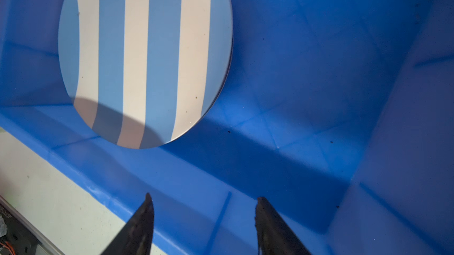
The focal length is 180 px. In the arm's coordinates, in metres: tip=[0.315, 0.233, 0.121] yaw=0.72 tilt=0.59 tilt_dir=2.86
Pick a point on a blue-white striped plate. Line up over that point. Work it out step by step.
Blue-white striped plate: at (145, 33)
Where the gripper would land: (235, 157)
Gap right in the picture ≈ -0.081 m
Gap up in the picture ≈ 0.120 m
Picture right, in the arm's axes = (cos(yaw), sin(yaw)) = (cos(0.72), sin(0.72)) = (0.752, 0.659)
Picture up, in the arm's axes = (-sin(yaw), cos(yaw)) = (-0.659, 0.752)
Move = gap right × picture right + gap up × picture up = -0.081 × (0.752, 0.659) + 0.120 × (-0.659, 0.752) = (-0.140, 0.037) m
New position = tip + move = (0.315, 0.233) + (-0.140, 0.037) = (0.175, 0.270) m
Length of the move = √((-0.140)² + 0.037²) = 0.145 m
Already lined up (within 0.02 m)? 0.145 ≥ 0.02, so no
